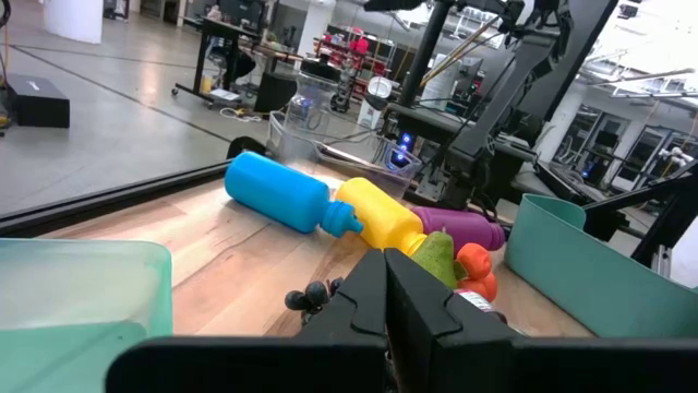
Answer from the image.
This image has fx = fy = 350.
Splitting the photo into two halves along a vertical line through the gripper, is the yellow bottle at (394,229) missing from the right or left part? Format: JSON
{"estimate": "left"}

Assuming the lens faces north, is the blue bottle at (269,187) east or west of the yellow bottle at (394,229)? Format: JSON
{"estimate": "west"}

